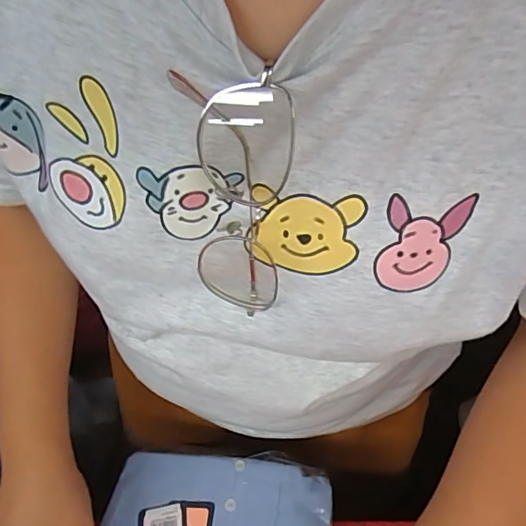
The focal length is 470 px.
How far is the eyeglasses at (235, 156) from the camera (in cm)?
24.4
